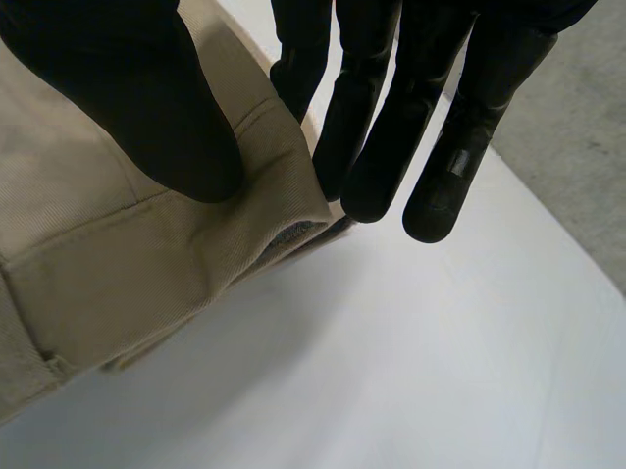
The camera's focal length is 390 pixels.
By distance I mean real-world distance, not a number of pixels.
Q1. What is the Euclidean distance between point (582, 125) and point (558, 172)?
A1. 7.5 cm

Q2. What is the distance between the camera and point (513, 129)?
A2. 62.0 cm

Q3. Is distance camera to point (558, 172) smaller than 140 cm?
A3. yes

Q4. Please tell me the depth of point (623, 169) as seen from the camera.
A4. 55.8 cm

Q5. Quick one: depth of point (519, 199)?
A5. 59.3 cm

